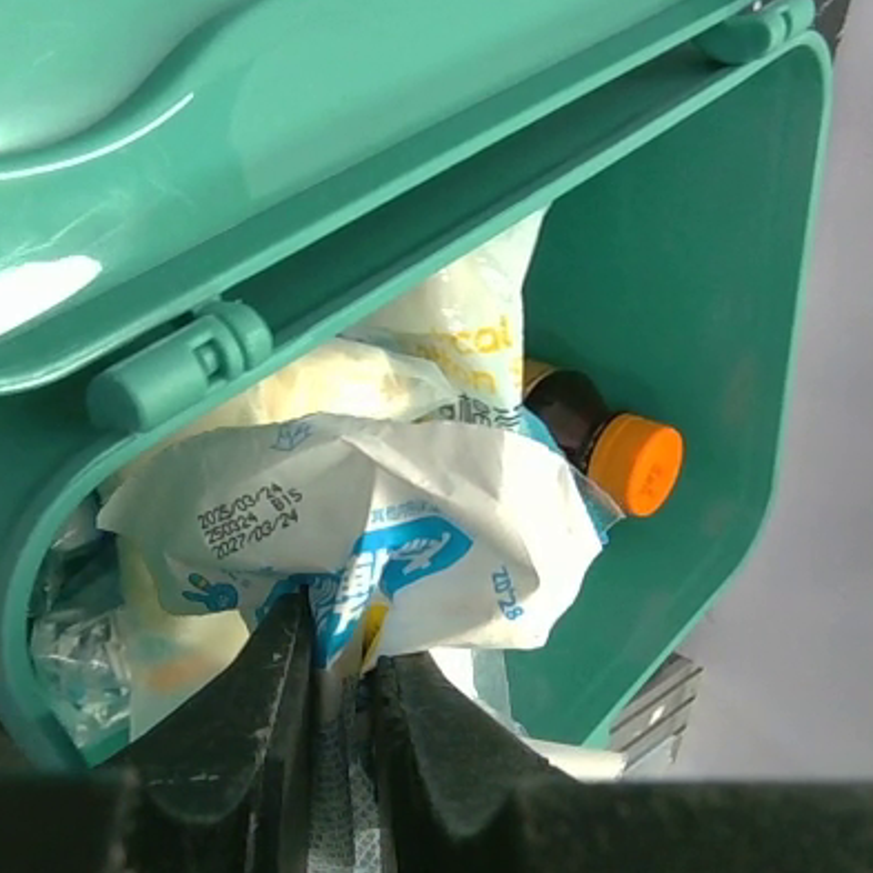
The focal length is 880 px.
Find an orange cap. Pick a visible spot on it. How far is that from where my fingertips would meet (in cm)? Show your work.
Where the fingertips would meet: pixel (344, 621), depth ≈ 14.9 cm
Orange cap: pixel (634, 460), depth ≈ 25.5 cm
Forward = object depth - fingertip depth = 25.5 - 14.9 = 10.6 cm
Right of the fingertips ≈ 8.4 cm
Down from the fingertips ≈ -3.3 cm
Distance = √(forward² + right² + down²) = √(10.6² + 8.4² + (-3.3)²) = 13.9 cm
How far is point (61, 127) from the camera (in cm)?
9.8
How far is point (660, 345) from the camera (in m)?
0.27
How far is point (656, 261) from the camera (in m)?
0.25
